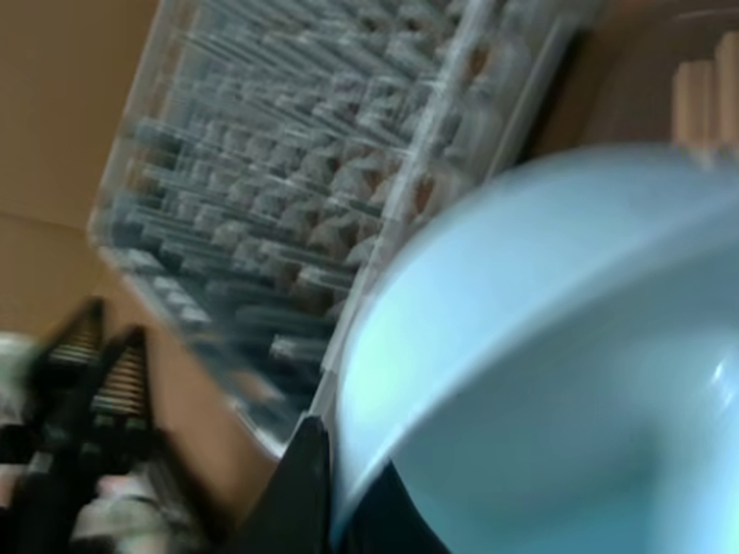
Is the point at 371,113 more remote from the camera than the point at 165,362? Yes or no?
No.
For this image, is the camera closer to the point at 71,54 or not, when compared with the point at 307,80? Yes or no?
No.
From the point at 116,371, how far is the point at 165,362? I need it in m. Number only.
0.330
